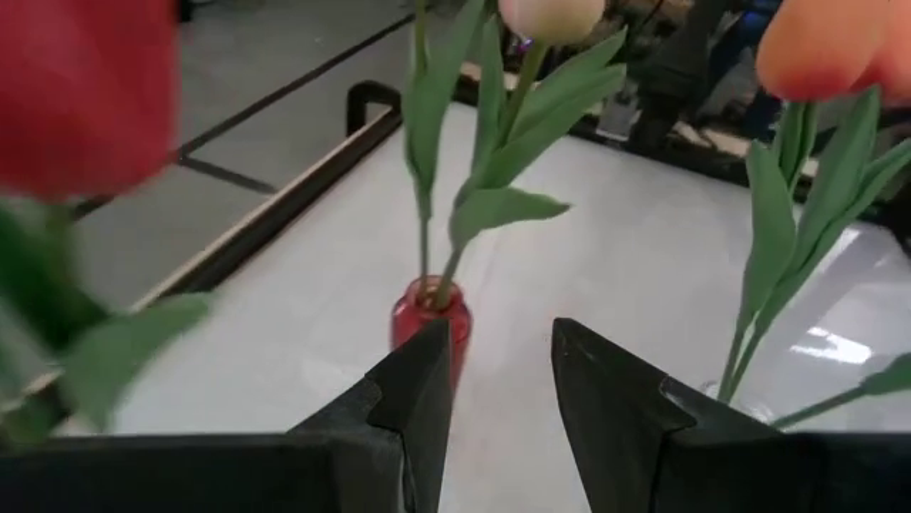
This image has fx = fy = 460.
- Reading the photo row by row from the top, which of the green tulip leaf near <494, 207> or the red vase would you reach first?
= the green tulip leaf
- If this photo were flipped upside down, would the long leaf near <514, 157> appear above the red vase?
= no
